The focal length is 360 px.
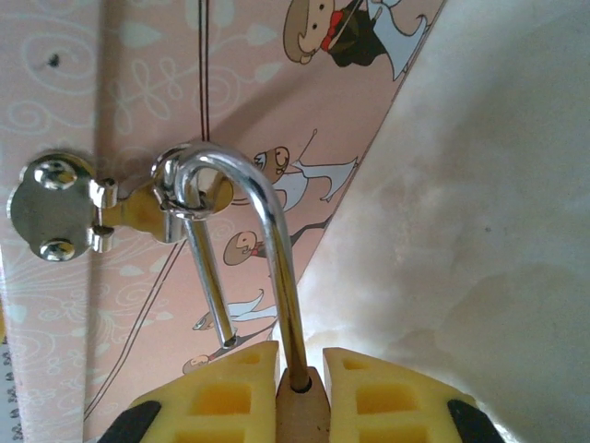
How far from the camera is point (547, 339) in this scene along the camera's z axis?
0.243 ft

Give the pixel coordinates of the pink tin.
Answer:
[111, 83]

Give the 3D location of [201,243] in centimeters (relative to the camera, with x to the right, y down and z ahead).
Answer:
(-2.4, 0.4, 9.1)

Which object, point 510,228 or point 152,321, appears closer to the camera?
point 510,228

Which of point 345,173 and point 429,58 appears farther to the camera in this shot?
point 345,173

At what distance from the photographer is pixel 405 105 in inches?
3.69

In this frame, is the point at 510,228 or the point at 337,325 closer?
the point at 510,228

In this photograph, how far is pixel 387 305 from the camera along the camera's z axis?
10.5cm

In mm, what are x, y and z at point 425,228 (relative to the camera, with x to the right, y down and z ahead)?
(33, 1, 93)

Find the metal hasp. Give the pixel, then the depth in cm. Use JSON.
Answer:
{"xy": [55, 212], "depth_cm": 7.5}

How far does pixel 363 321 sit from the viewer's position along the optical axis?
0.11m

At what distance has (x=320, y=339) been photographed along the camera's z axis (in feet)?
0.43

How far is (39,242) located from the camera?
77 mm

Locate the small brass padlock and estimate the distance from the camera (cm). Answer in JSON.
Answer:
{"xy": [300, 411], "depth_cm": 8.1}

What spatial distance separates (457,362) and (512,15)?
0.08 metres

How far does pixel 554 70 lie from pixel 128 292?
114mm

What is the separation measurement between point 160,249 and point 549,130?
9.4 cm

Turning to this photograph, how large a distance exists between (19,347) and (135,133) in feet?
0.23

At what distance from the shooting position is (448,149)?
0.09 metres

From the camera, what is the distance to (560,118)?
0.07m
